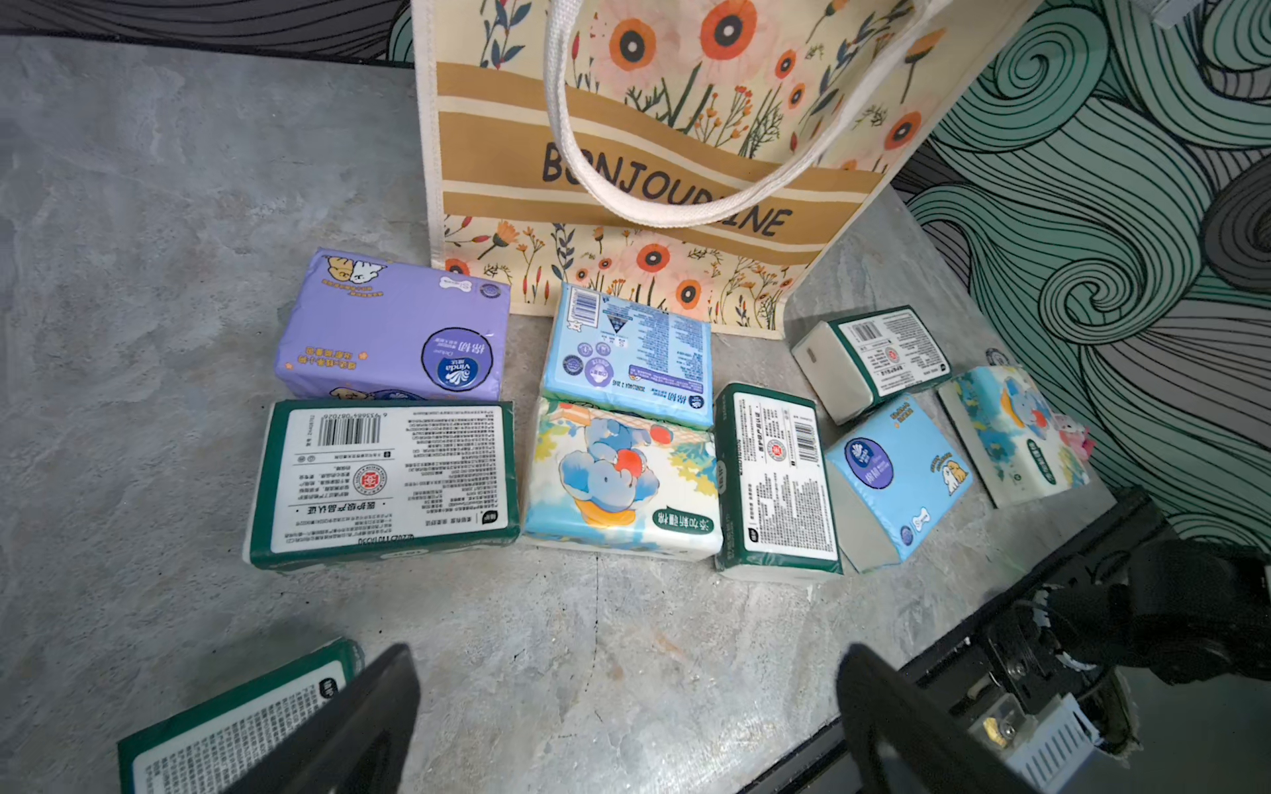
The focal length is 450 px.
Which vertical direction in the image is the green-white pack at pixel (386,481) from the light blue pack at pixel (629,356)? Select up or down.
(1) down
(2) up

1

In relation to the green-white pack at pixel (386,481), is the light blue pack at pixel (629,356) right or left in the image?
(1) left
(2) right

2

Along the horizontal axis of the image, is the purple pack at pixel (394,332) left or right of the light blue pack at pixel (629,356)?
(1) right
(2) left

2

